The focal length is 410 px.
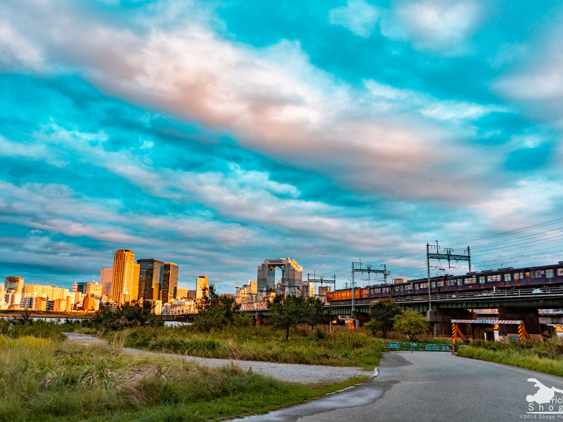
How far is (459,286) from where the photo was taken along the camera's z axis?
6316cm

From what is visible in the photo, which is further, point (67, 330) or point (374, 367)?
point (67, 330)

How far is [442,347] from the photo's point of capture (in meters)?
39.3

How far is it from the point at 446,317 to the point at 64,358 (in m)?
62.9

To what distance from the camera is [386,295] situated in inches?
3097

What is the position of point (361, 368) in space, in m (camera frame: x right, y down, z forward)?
(3.99, 7.87, 20.54)

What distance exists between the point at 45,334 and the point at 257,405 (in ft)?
83.2

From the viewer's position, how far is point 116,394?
975 centimetres

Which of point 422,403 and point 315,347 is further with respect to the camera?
point 315,347

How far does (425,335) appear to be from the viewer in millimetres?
59211

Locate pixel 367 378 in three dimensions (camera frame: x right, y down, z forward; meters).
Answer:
(3.37, 6.63, 16.23)

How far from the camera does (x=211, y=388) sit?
37.2 ft

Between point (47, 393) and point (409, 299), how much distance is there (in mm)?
65615

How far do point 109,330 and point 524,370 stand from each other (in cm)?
3325

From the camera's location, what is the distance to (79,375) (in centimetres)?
1062

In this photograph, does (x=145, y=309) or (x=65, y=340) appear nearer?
(x=65, y=340)

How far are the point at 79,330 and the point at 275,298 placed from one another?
40.4 meters

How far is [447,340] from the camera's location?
51.7m

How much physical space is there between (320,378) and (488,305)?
153 feet

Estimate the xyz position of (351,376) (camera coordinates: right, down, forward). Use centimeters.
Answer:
(289, 689, 1709)

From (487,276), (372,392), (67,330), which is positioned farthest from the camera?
(487,276)

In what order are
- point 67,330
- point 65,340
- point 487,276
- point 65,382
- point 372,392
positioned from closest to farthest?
point 65,382 < point 372,392 < point 65,340 < point 67,330 < point 487,276

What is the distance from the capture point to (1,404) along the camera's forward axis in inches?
319
